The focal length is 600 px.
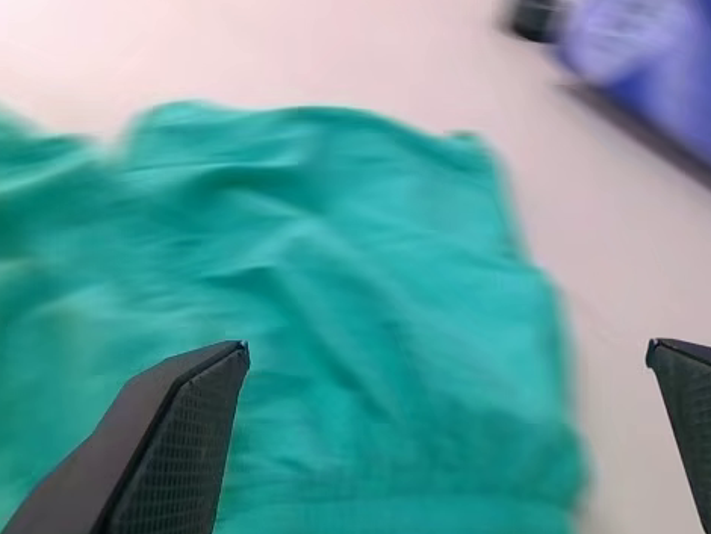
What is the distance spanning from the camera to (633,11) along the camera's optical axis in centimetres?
47.2

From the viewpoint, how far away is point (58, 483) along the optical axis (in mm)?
63

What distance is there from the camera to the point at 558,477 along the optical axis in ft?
0.722

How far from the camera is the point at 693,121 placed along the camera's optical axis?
1.447ft

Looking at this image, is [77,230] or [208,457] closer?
[208,457]

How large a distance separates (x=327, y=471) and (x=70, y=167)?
0.223 m

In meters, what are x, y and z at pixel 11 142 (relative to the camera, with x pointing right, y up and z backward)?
(-0.185, 0.066, -0.335)

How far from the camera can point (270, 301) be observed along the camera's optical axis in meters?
0.274

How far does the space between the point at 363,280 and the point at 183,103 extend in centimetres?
20.2

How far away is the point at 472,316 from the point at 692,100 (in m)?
0.298

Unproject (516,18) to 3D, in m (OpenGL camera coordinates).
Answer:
(0.164, 0.251, -0.611)

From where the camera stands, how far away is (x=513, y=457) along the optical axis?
0.718 ft

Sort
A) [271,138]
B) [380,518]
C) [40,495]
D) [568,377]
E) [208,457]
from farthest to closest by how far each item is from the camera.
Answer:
1. [271,138]
2. [568,377]
3. [380,518]
4. [208,457]
5. [40,495]

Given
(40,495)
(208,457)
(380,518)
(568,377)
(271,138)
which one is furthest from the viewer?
(271,138)

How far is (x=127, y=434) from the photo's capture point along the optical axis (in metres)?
0.068

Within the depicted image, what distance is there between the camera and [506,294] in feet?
0.954

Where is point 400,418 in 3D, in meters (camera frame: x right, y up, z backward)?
(0.018, -0.059, -0.228)

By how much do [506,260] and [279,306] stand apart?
0.127 m

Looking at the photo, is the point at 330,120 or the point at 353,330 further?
the point at 330,120

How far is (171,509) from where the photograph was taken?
0.070 metres

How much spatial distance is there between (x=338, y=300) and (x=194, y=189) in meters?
0.118

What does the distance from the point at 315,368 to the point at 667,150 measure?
0.393 m

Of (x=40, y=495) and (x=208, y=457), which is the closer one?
(x=40, y=495)
